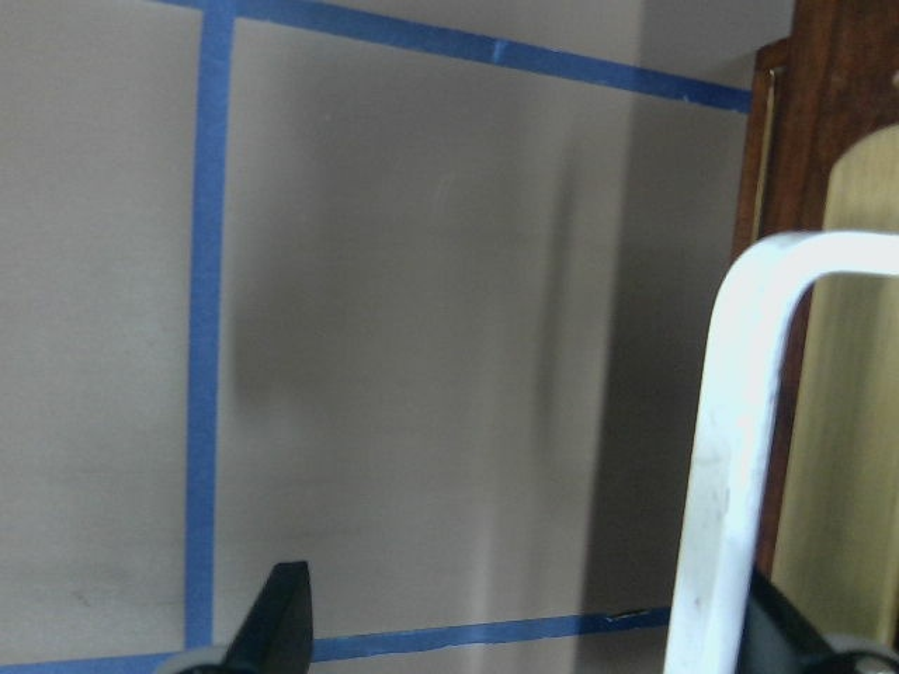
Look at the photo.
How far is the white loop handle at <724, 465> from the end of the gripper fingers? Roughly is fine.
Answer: approx. 0.06 metres
